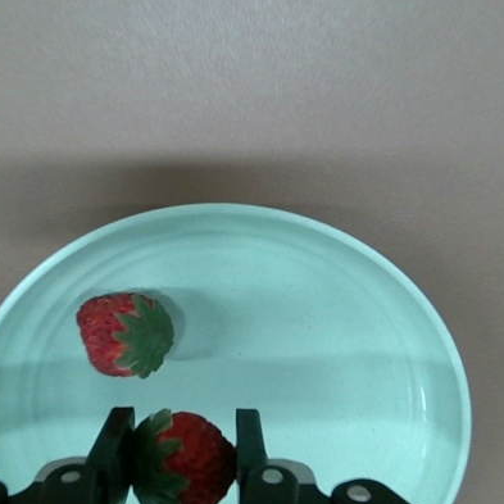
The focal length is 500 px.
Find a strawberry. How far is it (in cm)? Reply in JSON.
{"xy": [126, 327], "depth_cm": 17.1}
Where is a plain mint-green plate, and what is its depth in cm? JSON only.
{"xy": [303, 327], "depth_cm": 20.2}
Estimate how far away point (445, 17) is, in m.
0.17
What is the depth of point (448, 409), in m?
0.19
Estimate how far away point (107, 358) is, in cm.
17.0
